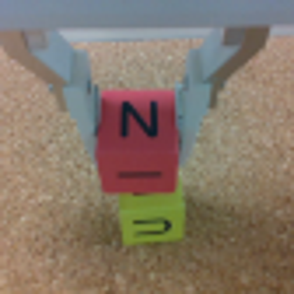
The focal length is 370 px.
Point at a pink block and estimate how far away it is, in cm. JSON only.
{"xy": [138, 152], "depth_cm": 16.4}
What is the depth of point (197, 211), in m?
0.229
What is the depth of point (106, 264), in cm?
20.8
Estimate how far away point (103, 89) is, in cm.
31.4
